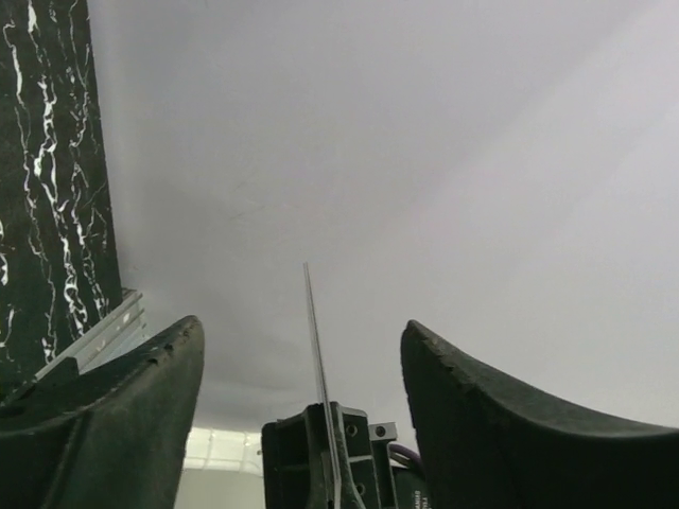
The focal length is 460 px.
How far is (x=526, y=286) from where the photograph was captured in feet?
2.214

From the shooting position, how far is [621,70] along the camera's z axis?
22.23 inches

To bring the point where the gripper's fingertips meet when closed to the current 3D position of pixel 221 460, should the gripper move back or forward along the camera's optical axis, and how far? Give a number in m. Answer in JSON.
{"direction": "forward", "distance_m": 0.419}

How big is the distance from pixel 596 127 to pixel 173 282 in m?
0.647

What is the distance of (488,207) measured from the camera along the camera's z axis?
25.19 inches

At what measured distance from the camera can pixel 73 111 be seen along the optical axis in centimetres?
56.5

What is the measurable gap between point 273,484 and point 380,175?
471 mm

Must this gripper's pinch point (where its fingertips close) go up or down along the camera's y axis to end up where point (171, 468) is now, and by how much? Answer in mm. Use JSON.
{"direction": "down", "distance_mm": 24}

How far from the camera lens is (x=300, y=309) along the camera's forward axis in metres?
0.735

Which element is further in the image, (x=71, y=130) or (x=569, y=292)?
(x=569, y=292)

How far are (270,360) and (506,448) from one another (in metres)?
0.753

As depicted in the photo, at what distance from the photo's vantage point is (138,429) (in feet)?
0.237

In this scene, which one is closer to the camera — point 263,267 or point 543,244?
point 543,244

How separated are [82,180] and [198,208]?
0.166 metres

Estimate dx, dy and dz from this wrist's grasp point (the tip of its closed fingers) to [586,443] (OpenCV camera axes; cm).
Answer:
(3.8, 0.0, -10.2)

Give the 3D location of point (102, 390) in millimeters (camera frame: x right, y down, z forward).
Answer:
(-40, 23, 74)

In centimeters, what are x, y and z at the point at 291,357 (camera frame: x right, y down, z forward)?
(-8.3, 17.5, 77.3)

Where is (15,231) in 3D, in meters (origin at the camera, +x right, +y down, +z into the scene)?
(-0.362, -0.026, 0.483)

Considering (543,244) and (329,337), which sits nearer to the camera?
(543,244)

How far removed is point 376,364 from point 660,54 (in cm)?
55.5

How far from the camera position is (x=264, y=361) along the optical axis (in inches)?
30.82

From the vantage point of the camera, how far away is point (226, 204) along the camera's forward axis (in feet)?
2.241

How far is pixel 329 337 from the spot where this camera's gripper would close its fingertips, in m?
0.612

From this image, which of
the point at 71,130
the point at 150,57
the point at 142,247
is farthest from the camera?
the point at 142,247

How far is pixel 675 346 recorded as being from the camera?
0.684 m

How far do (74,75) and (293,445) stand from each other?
556 mm

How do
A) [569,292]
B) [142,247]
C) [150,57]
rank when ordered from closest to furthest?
1. [150,57]
2. [569,292]
3. [142,247]
